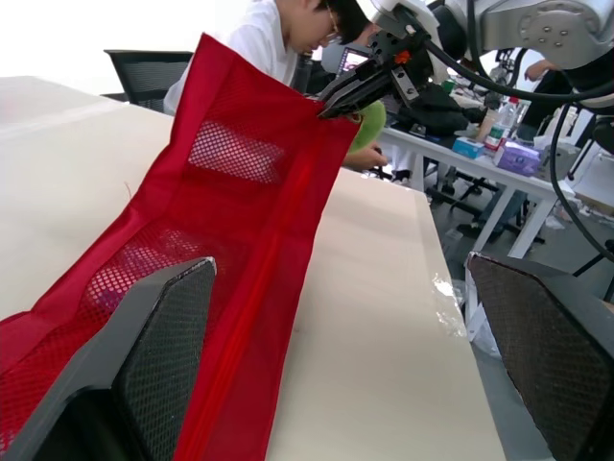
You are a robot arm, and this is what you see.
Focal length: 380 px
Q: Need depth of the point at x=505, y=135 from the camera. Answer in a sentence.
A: It's 46.1 in away.
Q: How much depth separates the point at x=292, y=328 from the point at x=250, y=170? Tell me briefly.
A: Around 2.2 in, I think.
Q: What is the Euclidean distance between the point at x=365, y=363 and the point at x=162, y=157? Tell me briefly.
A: ~9.6 in
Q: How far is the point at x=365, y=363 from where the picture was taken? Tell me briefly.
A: 11.3 in, roughly.
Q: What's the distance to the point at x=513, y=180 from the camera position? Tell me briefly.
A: 44.3 in, roughly.
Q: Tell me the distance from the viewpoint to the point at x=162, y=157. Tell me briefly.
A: 13.2 in from the camera.
